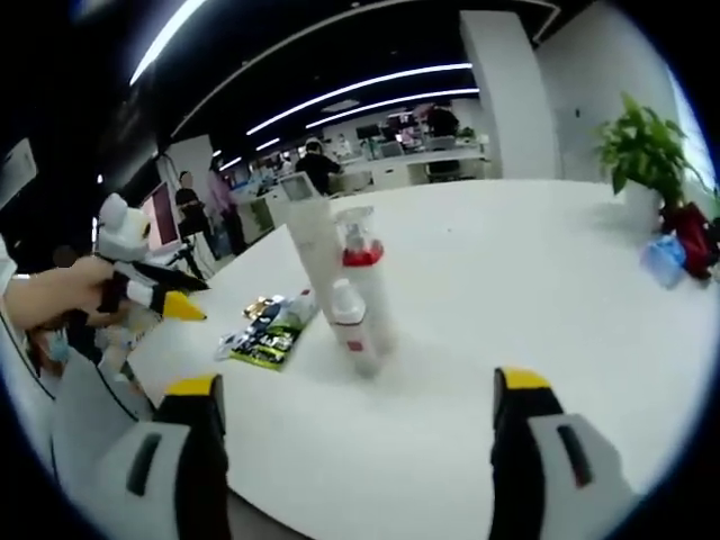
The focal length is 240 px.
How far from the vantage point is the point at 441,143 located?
3.081 metres

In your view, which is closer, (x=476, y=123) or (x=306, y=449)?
(x=306, y=449)

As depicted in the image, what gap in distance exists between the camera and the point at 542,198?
574 millimetres

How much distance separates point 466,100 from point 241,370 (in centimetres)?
604.5

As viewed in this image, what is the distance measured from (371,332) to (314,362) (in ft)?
0.318

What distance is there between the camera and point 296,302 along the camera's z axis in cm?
36.1

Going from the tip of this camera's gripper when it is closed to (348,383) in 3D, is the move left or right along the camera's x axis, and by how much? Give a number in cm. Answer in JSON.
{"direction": "left", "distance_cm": 2.2}

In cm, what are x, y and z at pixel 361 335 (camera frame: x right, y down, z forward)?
(0.3, 6.3, 21.5)

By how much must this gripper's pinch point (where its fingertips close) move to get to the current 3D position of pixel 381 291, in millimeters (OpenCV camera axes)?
(13, -32, 107)

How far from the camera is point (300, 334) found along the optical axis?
0.335 m

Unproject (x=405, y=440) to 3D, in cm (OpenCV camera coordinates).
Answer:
(4.2, 15.3, 16.6)

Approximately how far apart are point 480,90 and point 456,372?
3.096m

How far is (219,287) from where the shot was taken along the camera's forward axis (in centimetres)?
57.9

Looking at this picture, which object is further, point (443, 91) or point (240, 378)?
point (443, 91)

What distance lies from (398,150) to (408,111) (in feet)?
4.687

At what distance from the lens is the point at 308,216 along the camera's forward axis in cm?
22.7

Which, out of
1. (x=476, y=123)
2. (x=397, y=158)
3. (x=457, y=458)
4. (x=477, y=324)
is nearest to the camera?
(x=457, y=458)

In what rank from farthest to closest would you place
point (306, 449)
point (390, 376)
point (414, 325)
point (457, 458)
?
point (414, 325), point (390, 376), point (306, 449), point (457, 458)

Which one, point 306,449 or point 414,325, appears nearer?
point 306,449

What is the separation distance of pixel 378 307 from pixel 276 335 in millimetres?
189

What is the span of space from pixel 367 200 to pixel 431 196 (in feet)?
0.934

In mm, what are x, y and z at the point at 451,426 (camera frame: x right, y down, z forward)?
(84, 142, 165)

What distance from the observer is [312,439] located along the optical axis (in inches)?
7.30

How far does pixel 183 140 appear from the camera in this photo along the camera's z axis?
3.251 meters

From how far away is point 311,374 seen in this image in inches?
10.42

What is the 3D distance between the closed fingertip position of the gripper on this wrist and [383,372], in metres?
0.132

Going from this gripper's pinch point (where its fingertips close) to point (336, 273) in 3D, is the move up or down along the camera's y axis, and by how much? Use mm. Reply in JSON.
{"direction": "up", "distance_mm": 50}
